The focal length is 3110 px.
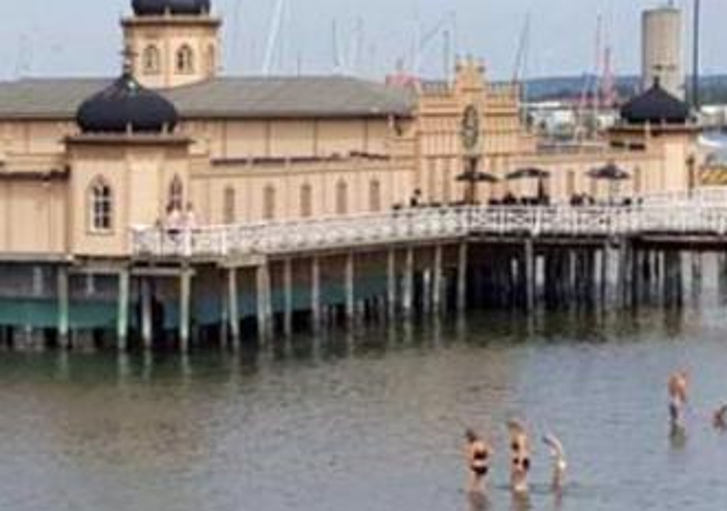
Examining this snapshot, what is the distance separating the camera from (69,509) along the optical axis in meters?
51.6

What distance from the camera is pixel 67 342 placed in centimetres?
7667

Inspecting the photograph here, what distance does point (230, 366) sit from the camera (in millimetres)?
72976

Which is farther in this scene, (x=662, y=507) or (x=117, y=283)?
(x=117, y=283)

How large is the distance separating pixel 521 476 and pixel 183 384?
17249 mm

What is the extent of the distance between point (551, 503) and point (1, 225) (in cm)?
2817

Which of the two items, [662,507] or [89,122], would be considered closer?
[662,507]

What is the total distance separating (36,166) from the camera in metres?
78.2

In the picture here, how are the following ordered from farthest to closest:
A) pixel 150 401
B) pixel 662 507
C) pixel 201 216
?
pixel 201 216 > pixel 150 401 > pixel 662 507

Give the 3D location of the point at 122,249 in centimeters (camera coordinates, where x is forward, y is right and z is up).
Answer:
(7576, -588, 13)

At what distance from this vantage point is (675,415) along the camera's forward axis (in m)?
62.0

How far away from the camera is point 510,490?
53.7 m

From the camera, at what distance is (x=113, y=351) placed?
249ft

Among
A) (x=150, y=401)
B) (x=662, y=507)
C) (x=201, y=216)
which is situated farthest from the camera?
(x=201, y=216)

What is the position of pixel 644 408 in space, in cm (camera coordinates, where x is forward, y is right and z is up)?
(6536, 586, -319)

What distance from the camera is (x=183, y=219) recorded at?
250ft

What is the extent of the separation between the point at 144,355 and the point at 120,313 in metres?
1.53

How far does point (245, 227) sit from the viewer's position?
77.1 meters

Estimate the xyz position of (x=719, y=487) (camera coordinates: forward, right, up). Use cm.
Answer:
(5425, 615, -402)

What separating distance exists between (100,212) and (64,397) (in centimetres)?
1002

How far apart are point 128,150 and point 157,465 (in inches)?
814

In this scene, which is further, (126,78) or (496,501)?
(126,78)

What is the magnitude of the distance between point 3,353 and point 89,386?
778 centimetres
